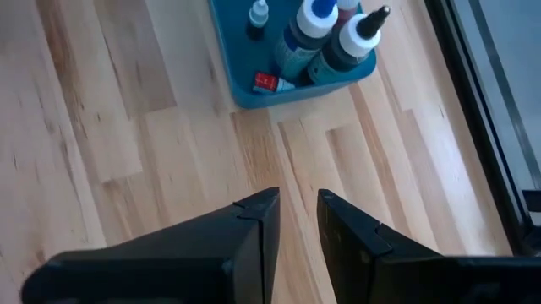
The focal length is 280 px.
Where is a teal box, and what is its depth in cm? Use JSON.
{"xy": [247, 54], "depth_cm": 27.6}
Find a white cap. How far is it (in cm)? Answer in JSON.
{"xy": [357, 46], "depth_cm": 19.5}
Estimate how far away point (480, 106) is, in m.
0.318
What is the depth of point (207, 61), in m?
0.266
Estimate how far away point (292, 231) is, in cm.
26.6
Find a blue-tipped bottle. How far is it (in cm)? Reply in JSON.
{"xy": [307, 32], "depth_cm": 19.9}
